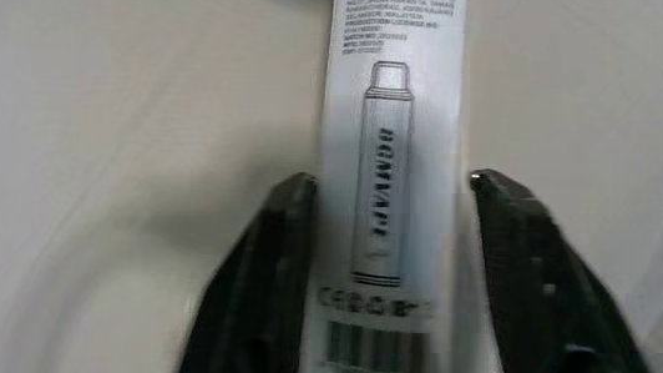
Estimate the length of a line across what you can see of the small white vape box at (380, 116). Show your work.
Actual size ≈ 2.9 cm
Edge pixels: (323, 113), (459, 122)
Apparent size = √((459 − 323)² + (122 − 113)²) = 136 px
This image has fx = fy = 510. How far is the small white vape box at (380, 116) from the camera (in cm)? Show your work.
Distance from the camera = focal length × actual size ÷ apparent size = 510 × 2.9 ÷ 136 = 10.9 cm
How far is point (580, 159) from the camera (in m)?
0.132
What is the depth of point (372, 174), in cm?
10.1
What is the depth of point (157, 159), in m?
0.148
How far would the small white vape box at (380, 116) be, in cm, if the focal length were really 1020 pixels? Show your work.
Distance from the camera = focal length × actual size ÷ apparent size = 1020 × 2.9 ÷ 136 = 21.8 cm
